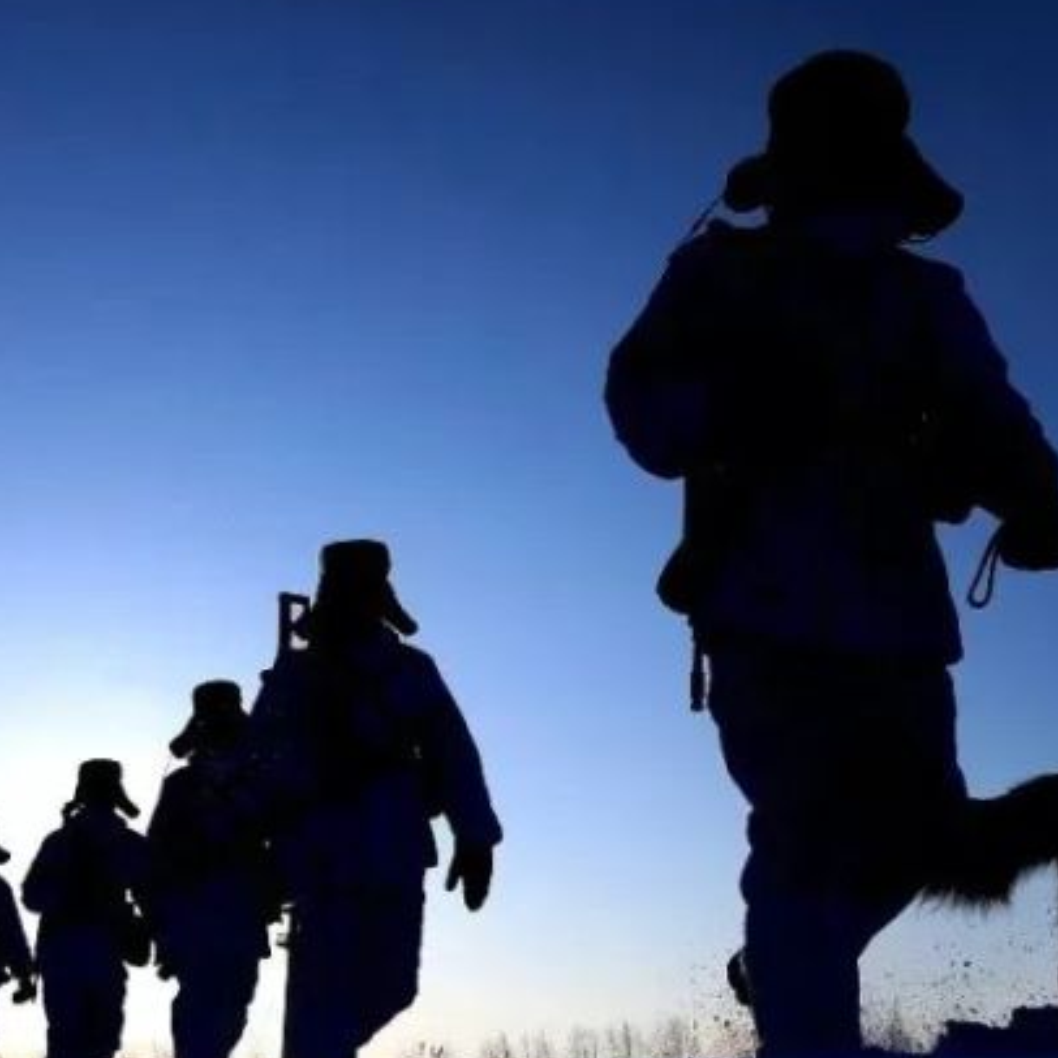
Question: Find out if the silhouetted soldier seen at column 827, row 522 is farther than 2 m from the camera
Answer: Yes

Question: distance the surface at column 869, row 571 and the silhouetted soldier seen at column 827, row 522
Measure in metres. Tell me briefly.
Answer: About 0.10 m apart.

Question: In this image, is the fur-trimmed hat seen at column 845, row 147 over 1 m away from the camera?
Answer: Yes

Question: Roughly how far is the surface at column 757, row 707 from the fur-trimmed hat seen at column 845, row 147 in the actual scene (metres)? Tell me briefly.
Answer: Close to 0.89 m.

Question: depth of the surface at column 733, row 566
Measure in metres. Tell me briefly.
Answer: I'd estimate 3.21 m.

Question: Say the depth of the surface at column 757, row 707. Measure in metres. Tell me briefly.
Answer: It's about 3.22 m away.

Question: Estimate depth: the surface at column 869, row 571. Measure in metres. Tell me briefly.
Answer: 3.21 m.

